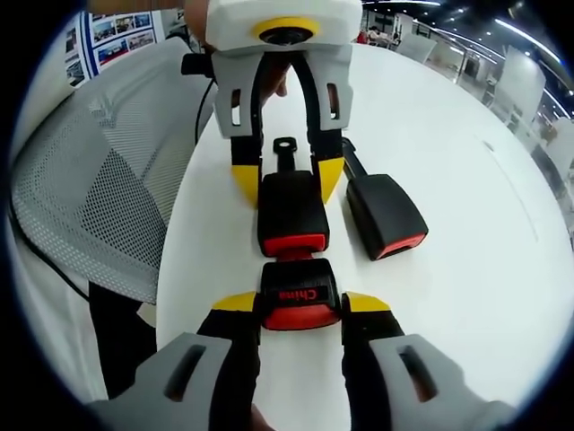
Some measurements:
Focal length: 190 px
Question: Hey, which is nearer the camera, the surface at <223, 135> or the surface at <213, 335>?
Answer: the surface at <213, 335>

Question: Hey, which is nearer the camera, the surface at <394, 246> or the surface at <213, 338>?
Answer: the surface at <213, 338>

Question: Please determine how far apart the surface at <319, 164> and the surface at <339, 125> are. (in mm) A rough figure will do.
Answer: approximately 34mm

Question: Work out how far the surface at <266, 244> is from the camera's viewpoint. (in mm) A rough figure will do.
Answer: approximately 131mm

Question: Checking: how far is the surface at <339, 125> from my camera right now in mm? A rough figure will do.
Answer: approximately 124mm

Question: Along the viewing direction, how far away is the surface at <319, 164> in mm? A rough figure will do.
Answer: approximately 141mm

Question: Report the point-to-point distance between the surface at <213, 335> and the surface at <223, 135>. (in mm) A rough figure will do.
Answer: approximately 120mm

